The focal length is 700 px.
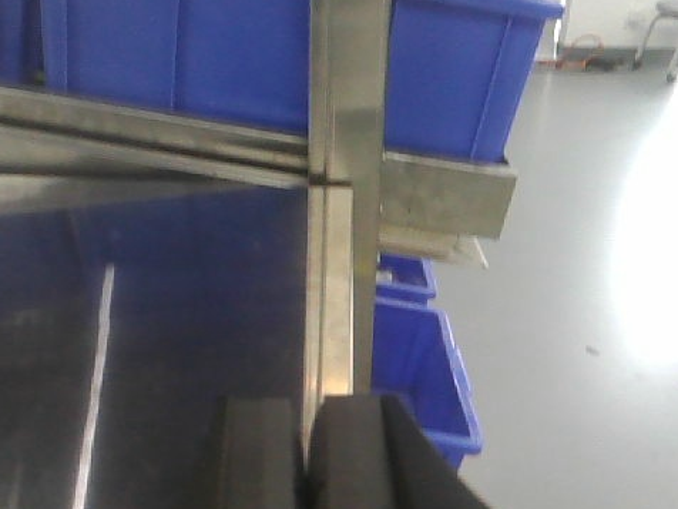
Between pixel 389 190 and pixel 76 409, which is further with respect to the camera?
pixel 389 190

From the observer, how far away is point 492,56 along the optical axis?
625 mm

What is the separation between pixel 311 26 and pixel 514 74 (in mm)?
195

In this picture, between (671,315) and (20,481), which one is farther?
(671,315)

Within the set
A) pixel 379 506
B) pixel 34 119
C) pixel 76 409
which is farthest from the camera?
pixel 34 119

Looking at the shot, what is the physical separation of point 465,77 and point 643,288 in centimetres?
153.6

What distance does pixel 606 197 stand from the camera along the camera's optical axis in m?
2.541

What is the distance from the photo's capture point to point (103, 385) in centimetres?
34.5

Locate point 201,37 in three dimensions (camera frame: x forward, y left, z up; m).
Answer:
(0.624, 0.122, 0.193)

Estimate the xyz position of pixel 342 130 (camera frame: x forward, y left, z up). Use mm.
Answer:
(585, -3, 103)

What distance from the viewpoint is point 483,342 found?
5.625 ft

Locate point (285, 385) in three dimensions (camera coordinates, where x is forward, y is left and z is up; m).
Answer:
(0.354, 0.027, -0.066)

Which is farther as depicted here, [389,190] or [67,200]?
[389,190]

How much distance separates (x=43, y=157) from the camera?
2.002ft

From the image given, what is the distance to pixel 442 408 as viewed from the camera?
108.0cm

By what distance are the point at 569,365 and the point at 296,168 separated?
3.942 ft

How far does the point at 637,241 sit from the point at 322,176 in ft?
6.147

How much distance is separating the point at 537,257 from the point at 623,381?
0.592 m

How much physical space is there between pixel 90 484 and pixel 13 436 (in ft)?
0.168

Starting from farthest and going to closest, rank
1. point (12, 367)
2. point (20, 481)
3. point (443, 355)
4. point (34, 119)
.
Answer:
point (443, 355)
point (34, 119)
point (12, 367)
point (20, 481)

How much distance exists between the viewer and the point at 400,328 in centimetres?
118.4

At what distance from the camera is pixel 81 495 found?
28.1 cm

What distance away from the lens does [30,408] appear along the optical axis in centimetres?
32.8
